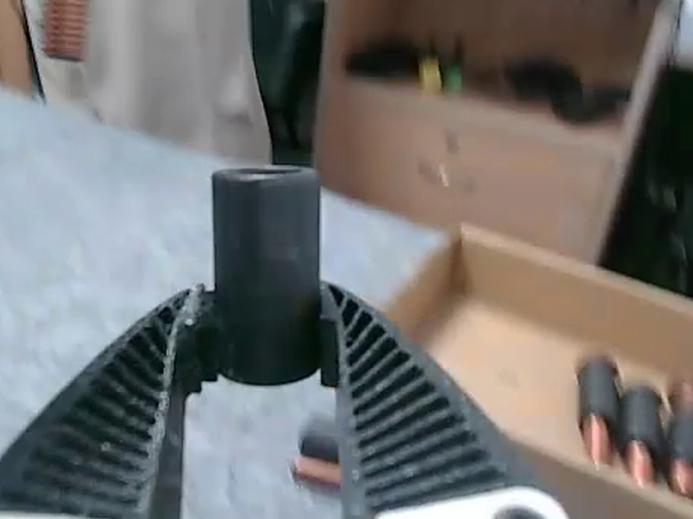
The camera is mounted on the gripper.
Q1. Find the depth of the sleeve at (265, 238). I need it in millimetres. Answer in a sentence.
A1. The camera is separated from the sleeve at (265, 238) by 119 mm.

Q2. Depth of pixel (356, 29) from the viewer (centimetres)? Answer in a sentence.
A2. Along the camera's viewing axis, pixel (356, 29) is 127.9 cm out.

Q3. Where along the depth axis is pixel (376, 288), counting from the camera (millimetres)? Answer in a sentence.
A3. The camera is separated from pixel (376, 288) by 427 mm.

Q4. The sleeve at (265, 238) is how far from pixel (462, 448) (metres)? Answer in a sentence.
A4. A straight line from pixel (462, 448) to the sleeve at (265, 238) would be 0.049 m long.

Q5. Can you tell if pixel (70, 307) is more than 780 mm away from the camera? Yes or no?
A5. No

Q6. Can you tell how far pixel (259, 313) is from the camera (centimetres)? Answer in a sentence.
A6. The distance between the lens and pixel (259, 313) is 12.3 cm.

